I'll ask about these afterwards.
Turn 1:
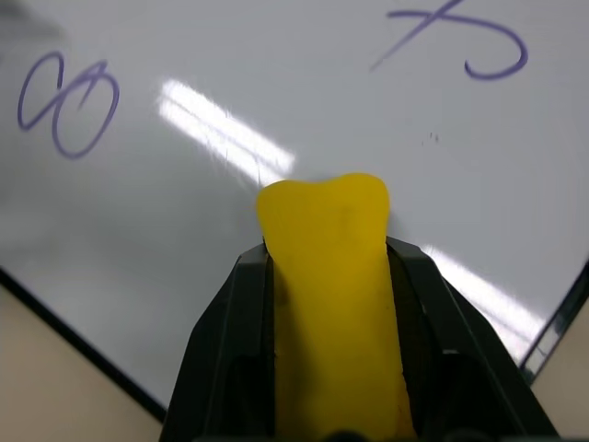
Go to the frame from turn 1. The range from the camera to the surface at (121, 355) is 11.8 centimetres.
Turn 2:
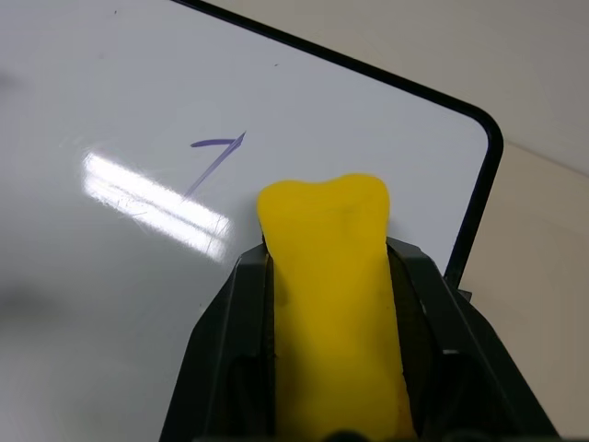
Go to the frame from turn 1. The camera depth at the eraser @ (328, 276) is 8.8 centimetres.
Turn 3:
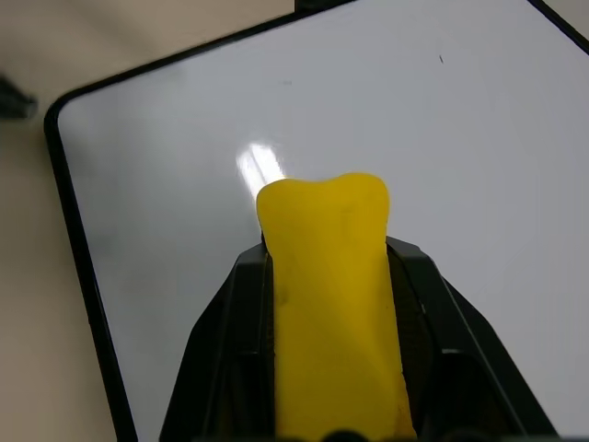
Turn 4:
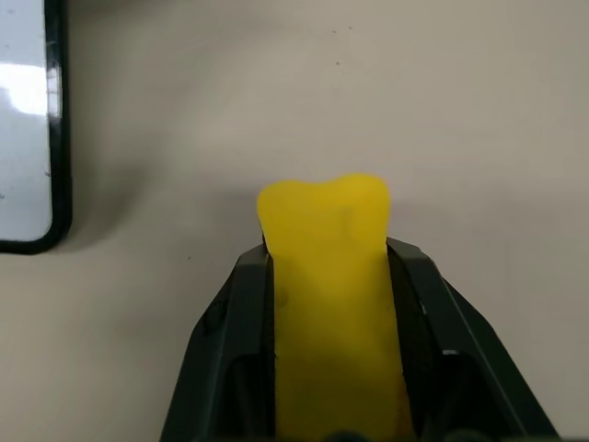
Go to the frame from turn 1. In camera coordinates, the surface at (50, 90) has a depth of 15.4 centimetres.
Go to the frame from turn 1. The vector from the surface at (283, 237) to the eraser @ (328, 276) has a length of 1.5 centimetres.
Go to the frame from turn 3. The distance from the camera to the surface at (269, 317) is 7.0 centimetres.
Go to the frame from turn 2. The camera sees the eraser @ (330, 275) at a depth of 9.0 centimetres.
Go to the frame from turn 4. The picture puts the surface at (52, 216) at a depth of 8.9 centimetres.
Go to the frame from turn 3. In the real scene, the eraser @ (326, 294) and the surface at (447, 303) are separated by 2.5 centimetres, point to point.
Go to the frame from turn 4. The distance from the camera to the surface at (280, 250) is 9.0 centimetres.
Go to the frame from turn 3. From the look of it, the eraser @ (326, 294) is 8.1 centimetres from the camera.
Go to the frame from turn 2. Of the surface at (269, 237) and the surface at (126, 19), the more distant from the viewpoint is the surface at (126, 19).
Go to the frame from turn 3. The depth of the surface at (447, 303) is 6.7 centimetres.
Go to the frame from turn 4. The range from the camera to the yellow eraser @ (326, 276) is 8.7 centimetres.
